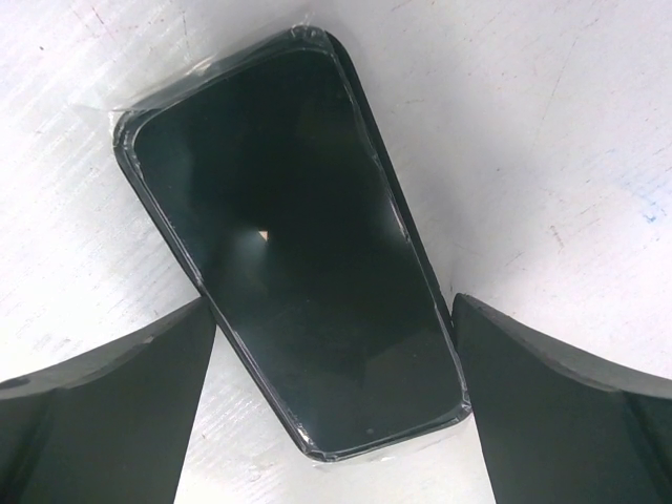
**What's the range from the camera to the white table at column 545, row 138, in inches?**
The depth is 5.5in.

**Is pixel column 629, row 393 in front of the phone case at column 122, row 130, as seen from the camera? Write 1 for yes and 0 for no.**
1

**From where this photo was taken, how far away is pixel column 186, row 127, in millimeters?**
Around 116mm.

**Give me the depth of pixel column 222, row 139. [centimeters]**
11.8cm from the camera.

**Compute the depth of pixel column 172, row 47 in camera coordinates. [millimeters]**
120mm, roughly.

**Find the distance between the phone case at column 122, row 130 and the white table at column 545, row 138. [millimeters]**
Roughly 135mm in a straight line.

